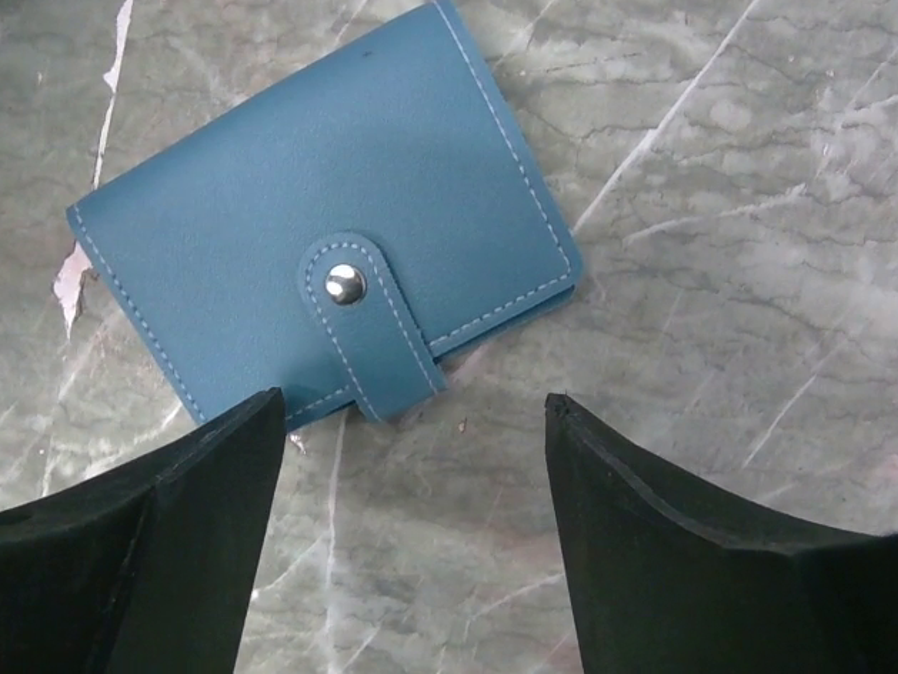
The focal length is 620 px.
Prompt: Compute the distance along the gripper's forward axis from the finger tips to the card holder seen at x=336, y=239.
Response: About 27 millimeters.

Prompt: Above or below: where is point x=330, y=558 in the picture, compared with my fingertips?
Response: Below.

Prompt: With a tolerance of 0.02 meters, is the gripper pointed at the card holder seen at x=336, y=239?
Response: nope

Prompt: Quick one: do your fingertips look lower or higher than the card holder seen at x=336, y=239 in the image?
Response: Lower.

